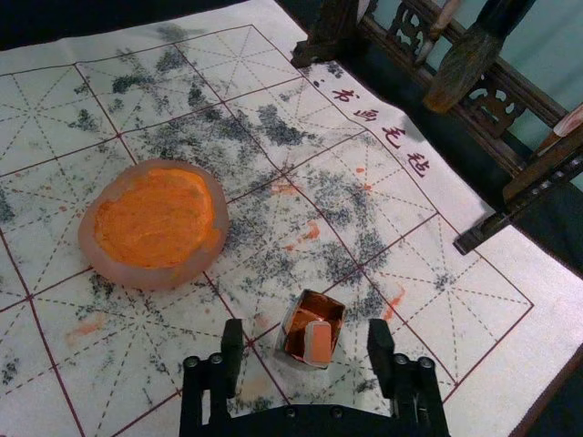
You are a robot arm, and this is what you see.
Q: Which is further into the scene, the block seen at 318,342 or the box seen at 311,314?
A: My answer is the box.
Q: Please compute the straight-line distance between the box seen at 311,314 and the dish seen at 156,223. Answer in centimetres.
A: Roughly 12.2 centimetres.
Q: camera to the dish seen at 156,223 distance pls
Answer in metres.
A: Depth: 0.246 metres.
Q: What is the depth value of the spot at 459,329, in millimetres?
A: That's 257 millimetres.
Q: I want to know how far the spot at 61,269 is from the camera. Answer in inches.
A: Estimated at 9.1 inches.
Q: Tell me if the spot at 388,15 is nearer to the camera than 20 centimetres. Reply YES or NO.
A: NO
